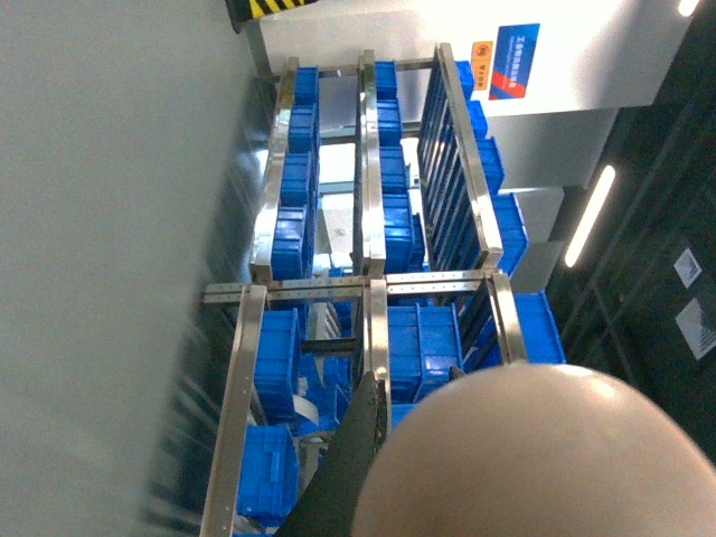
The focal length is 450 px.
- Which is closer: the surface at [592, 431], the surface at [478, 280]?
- The surface at [592, 431]
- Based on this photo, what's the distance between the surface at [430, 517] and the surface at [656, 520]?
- ~31 millimetres
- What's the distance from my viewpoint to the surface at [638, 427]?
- ~71 millimetres
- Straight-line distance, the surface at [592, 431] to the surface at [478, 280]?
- ~2056 millimetres
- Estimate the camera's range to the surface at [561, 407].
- ~75 millimetres
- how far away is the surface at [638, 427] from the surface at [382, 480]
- ~42 millimetres
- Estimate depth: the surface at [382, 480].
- ~77 millimetres
